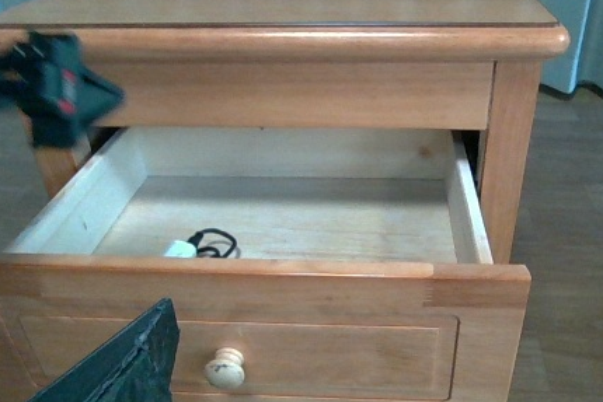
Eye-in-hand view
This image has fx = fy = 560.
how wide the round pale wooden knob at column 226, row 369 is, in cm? 2.3 centimetres.
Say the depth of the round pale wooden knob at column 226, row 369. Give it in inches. 13.5 inches.
